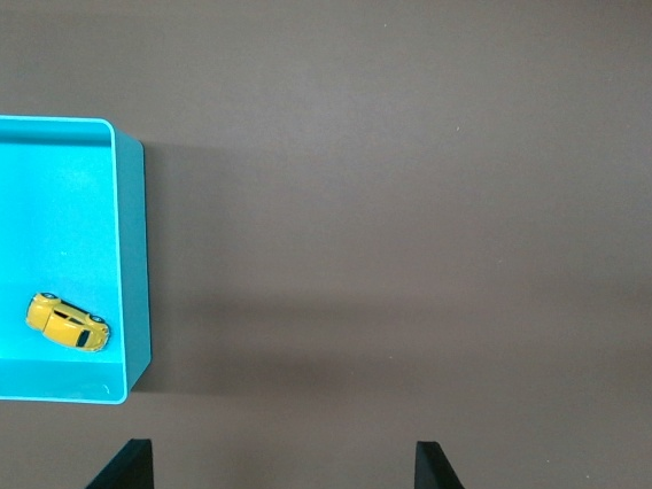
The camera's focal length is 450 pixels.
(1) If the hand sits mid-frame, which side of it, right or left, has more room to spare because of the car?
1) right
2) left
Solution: 1
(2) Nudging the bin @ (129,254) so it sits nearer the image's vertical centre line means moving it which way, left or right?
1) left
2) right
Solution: 2
